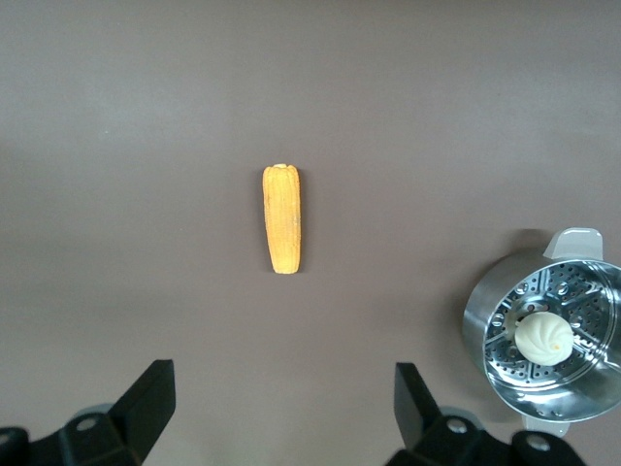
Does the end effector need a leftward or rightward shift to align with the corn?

left

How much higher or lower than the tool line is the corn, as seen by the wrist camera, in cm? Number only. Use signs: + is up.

2.2

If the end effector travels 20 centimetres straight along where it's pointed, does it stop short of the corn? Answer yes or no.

Yes

